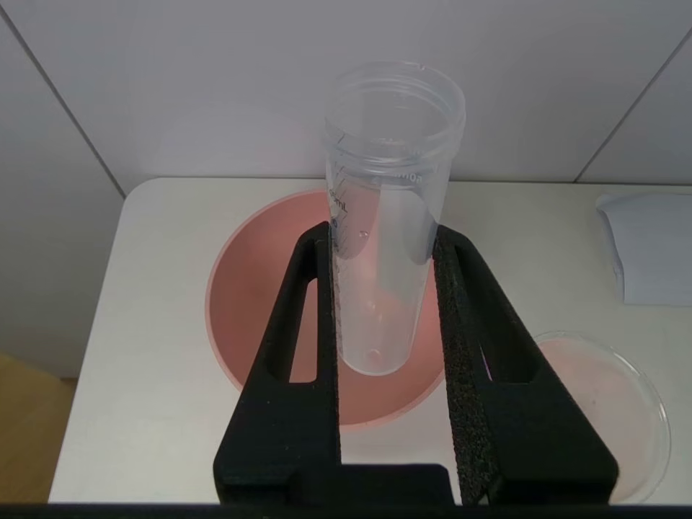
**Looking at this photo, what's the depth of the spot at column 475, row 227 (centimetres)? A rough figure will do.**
38 cm.

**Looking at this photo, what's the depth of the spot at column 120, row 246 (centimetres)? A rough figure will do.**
37 cm.

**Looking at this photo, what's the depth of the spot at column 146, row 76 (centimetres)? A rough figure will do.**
30 cm.

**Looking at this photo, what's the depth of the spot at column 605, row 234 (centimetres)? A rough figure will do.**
38 cm.

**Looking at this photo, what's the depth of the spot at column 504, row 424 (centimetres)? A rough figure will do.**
7 cm.

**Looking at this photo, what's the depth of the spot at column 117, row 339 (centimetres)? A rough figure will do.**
33 cm.

